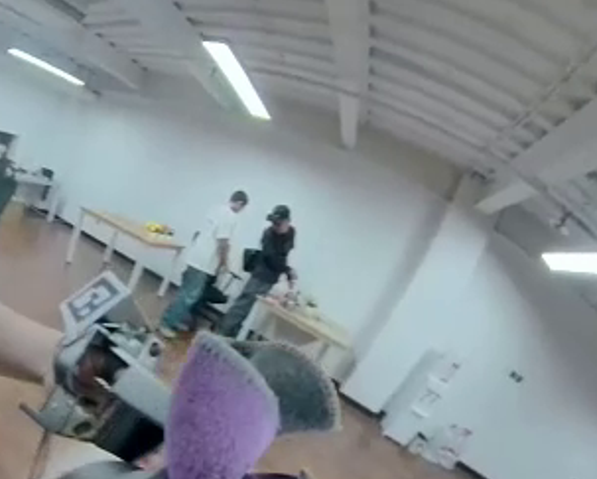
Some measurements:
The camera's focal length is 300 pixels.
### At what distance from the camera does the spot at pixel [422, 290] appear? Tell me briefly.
About 3.36 m from the camera.

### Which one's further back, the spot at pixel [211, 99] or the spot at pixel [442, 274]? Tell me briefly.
That would be the spot at pixel [211, 99].

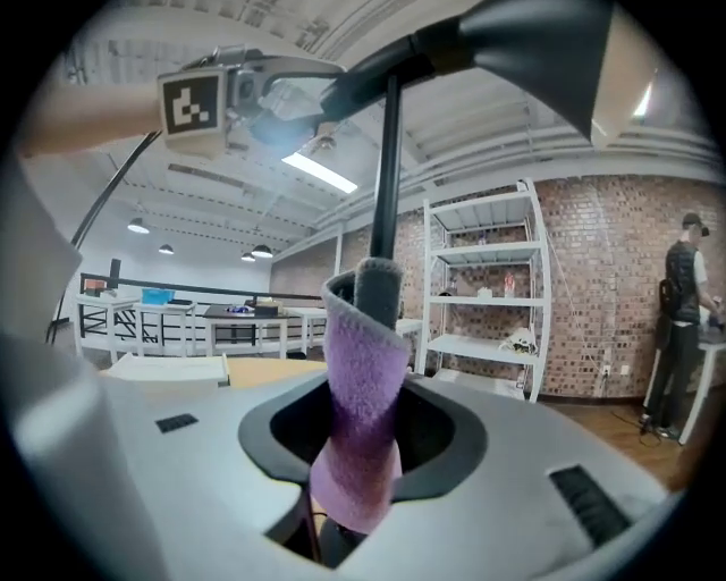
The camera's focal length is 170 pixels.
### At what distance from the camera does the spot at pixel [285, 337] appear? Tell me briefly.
About 1.60 m from the camera.

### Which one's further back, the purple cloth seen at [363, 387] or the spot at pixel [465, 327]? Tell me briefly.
That would be the spot at pixel [465, 327].

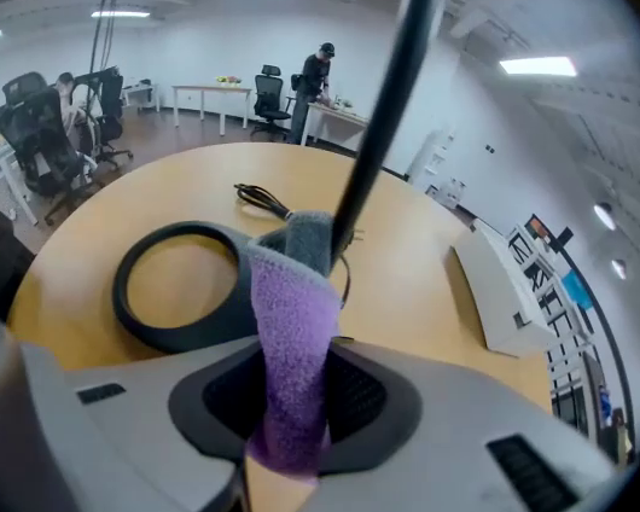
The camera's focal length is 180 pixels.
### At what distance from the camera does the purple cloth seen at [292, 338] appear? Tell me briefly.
About 0.08 m from the camera.

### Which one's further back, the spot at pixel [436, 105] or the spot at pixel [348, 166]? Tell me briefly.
That would be the spot at pixel [436, 105].

